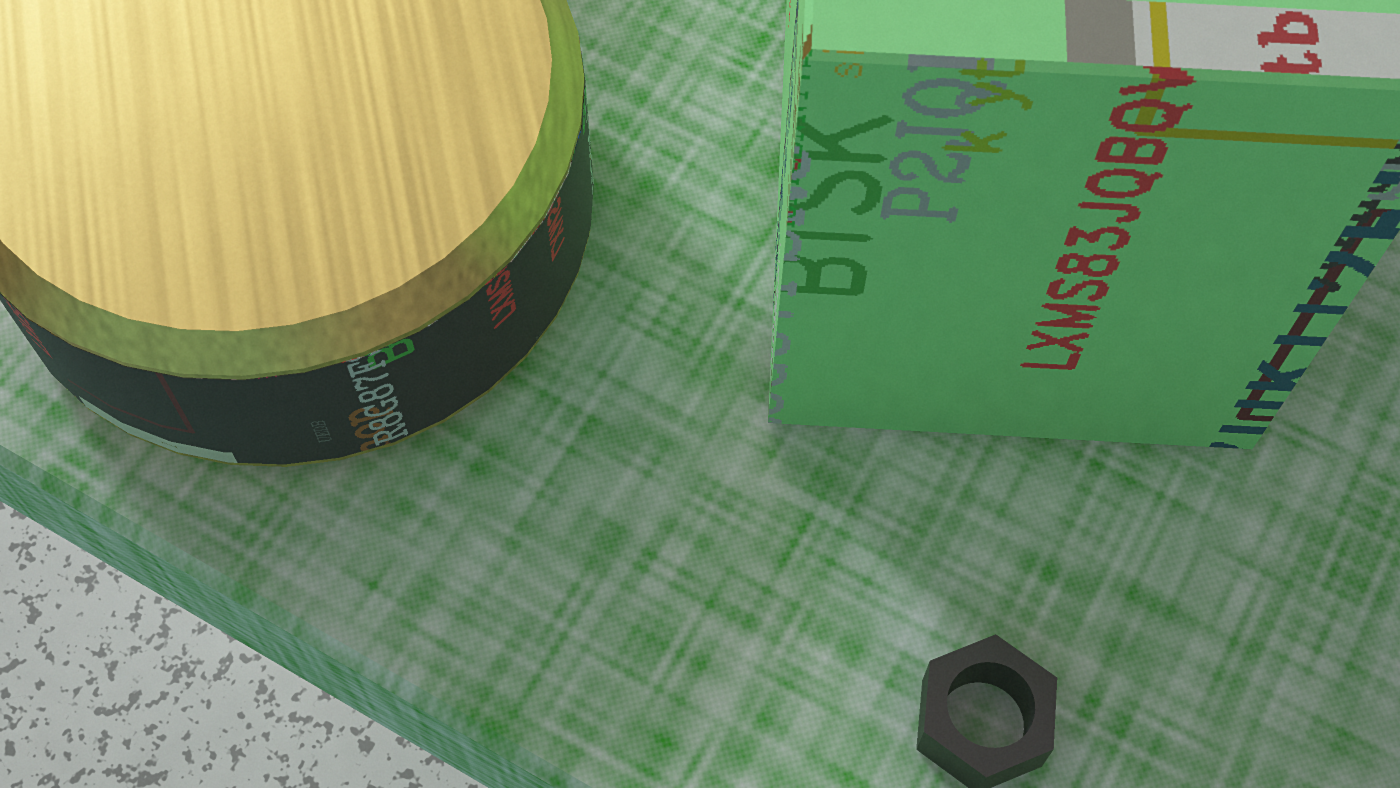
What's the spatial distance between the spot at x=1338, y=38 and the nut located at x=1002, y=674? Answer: 0.091 meters
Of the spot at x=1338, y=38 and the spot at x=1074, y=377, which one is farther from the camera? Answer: the spot at x=1074, y=377
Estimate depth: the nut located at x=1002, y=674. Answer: 0.230 meters
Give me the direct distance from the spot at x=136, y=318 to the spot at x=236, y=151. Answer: 0.026 meters
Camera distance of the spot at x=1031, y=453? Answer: 0.250 meters
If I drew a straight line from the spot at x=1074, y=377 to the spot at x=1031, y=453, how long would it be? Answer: 0.020 meters
